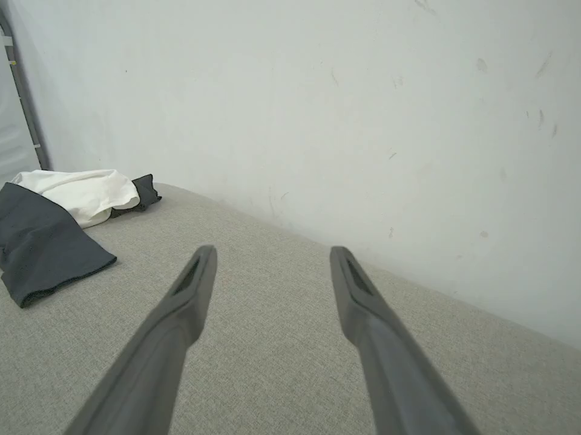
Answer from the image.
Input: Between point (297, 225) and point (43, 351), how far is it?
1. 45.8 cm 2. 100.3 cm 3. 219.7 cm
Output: 1
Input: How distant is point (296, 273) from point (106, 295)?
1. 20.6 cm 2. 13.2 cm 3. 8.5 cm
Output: 1
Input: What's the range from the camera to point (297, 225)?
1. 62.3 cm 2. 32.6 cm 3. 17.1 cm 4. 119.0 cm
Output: 1
